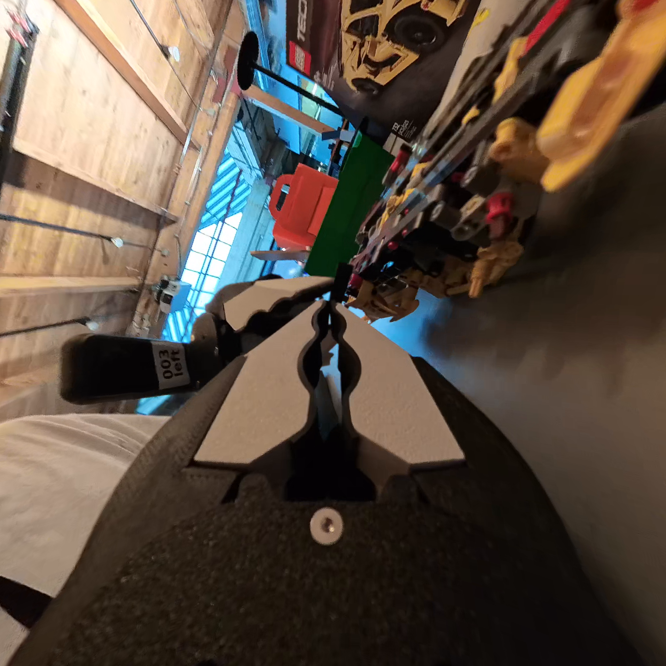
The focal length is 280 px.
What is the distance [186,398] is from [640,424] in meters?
3.597

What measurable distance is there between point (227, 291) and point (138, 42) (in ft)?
16.129

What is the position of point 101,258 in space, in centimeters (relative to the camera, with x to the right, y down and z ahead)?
(-323.1, -104.9, 391.4)

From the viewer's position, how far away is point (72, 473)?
262mm

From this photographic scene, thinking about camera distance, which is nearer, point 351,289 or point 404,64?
point 351,289

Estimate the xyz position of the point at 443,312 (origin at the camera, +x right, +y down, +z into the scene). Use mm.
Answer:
(77, -15, 196)

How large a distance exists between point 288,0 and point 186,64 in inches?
213.74

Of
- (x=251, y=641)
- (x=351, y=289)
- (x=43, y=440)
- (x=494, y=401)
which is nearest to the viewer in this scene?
(x=251, y=641)

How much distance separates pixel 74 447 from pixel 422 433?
1.213 ft

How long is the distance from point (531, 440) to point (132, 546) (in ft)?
0.393

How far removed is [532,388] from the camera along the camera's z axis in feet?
0.360

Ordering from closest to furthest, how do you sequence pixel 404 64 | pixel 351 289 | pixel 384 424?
1. pixel 384 424
2. pixel 351 289
3. pixel 404 64

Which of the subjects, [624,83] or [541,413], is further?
[541,413]

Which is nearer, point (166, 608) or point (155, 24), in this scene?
point (166, 608)

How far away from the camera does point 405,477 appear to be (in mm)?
60

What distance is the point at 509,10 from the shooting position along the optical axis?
20.9 cm

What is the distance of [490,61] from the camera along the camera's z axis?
11.0 cm

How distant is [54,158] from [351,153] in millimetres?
3343

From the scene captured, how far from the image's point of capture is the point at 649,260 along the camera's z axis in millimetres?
88

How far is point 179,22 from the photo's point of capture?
365.8cm

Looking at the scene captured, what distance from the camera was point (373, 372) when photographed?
0.292ft

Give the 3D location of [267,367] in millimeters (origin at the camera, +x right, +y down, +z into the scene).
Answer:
(-21, 11, 92)

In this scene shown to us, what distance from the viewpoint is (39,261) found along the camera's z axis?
303.3 centimetres
